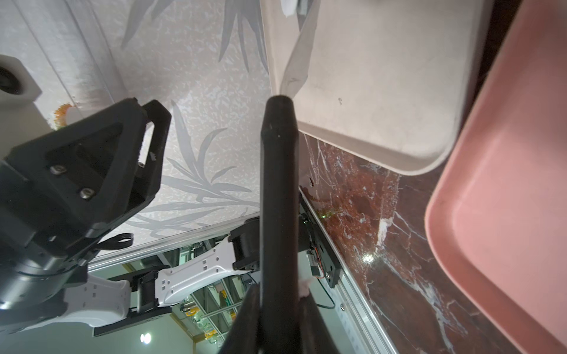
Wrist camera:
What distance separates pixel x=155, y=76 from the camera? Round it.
46 cm.

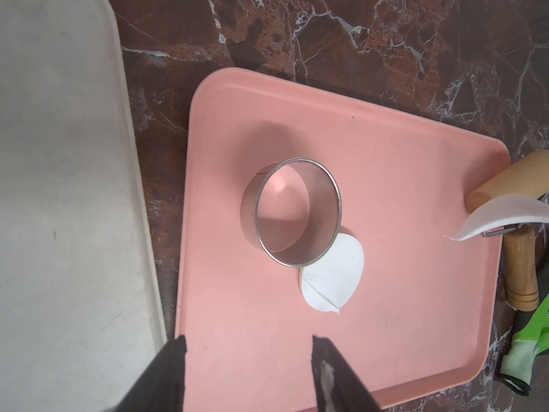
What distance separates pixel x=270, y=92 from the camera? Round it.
20 cm.

